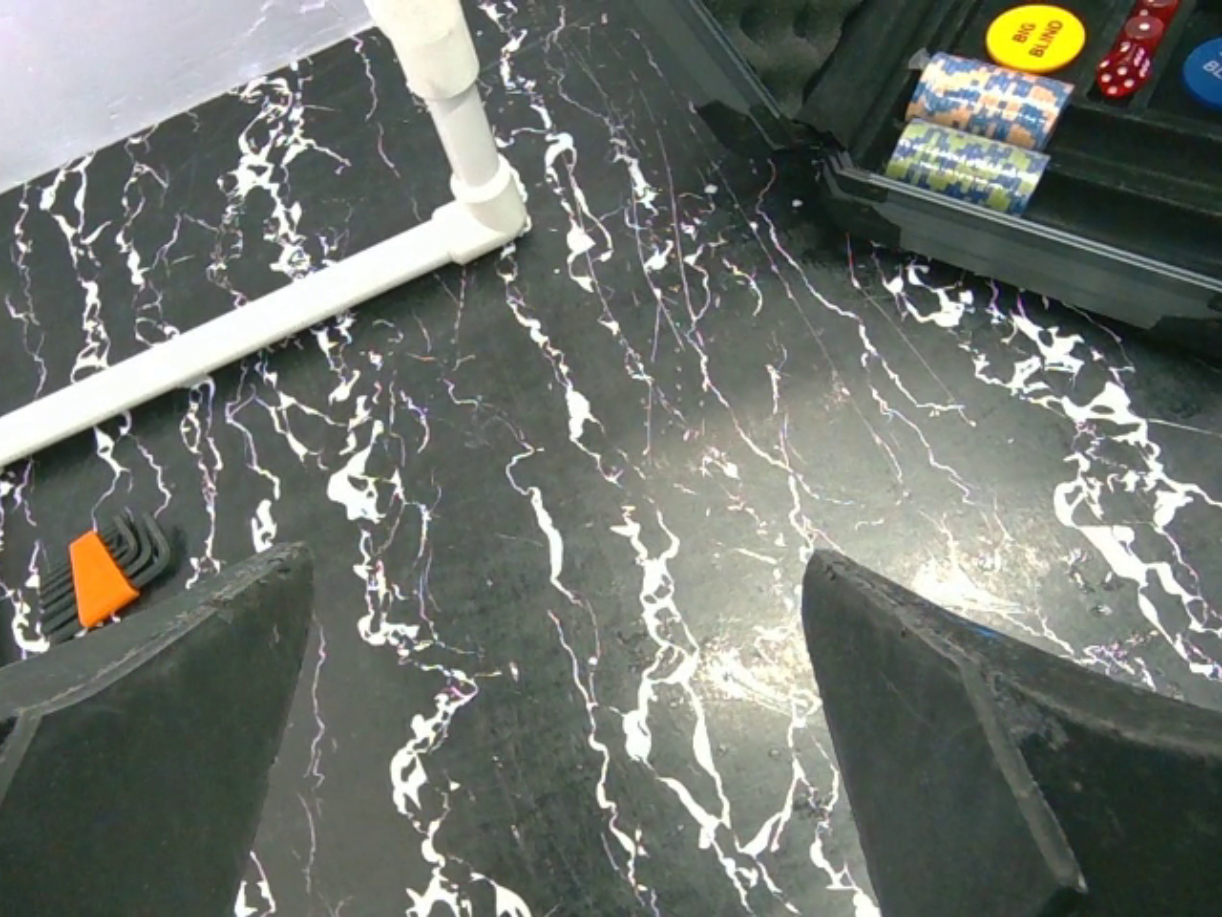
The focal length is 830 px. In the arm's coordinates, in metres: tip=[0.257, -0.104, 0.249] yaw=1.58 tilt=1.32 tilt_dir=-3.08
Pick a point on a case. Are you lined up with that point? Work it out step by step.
Case: pixel (1180, 234)
Where the gripper would land if it went straight down: (664, 731)
Gap right in the picture ≈ 0.255 m
Gap up in the picture ≈ 0.212 m
Picture right, in the arm's axes = (cos(yaw), sin(yaw)) = (cos(1.58), sin(1.58)) = (-0.009, 1.000)
Picture up, in the arm's axes = (-sin(yaw), cos(yaw)) = (-1.000, -0.009)
Move = gap right · picture right + gap up · picture up = 0.255 · (-0.009, 1.000) + 0.212 · (-1.000, -0.009) = (-0.214, 0.253) m
Goal = tip + move = (0.257, -0.104) + (-0.214, 0.253) = (0.043, 0.149) m
Distance to move = √((-0.214)² + 0.253²) = 0.331 m
Lined up (within 0.02 m)? 0.331 ≥ 0.02, so no
